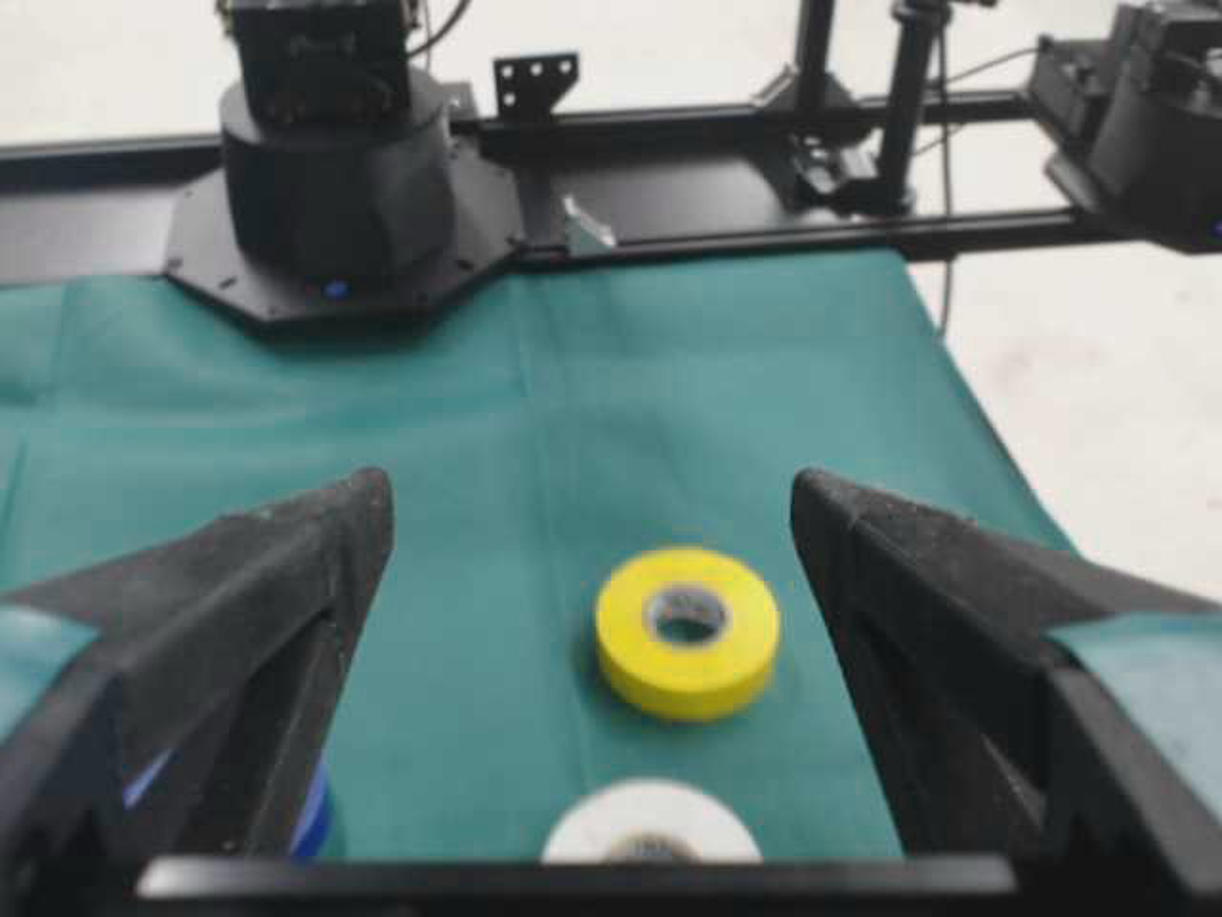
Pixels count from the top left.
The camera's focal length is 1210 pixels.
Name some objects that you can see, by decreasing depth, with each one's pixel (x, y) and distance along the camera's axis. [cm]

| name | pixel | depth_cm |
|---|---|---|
| yellow tape roll | [684, 633] | 51.3 |
| white tape roll | [650, 820] | 42.2 |

